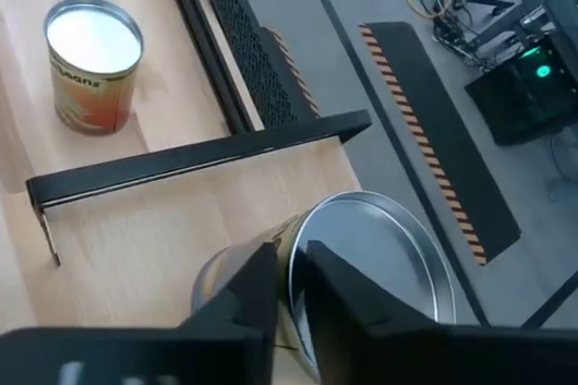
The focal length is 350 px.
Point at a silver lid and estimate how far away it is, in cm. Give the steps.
Pixel: (91, 28)
Endpoints: (47, 37), (141, 37)
Apparent size = 141 - 47 = 94 px
Actual size: about 6.5 cm
Depth = focal length * actual size / apparent size = 350 * 6.5 / 94 = 24.2 cm
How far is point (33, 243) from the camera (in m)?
0.286
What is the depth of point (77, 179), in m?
0.144
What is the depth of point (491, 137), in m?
2.165
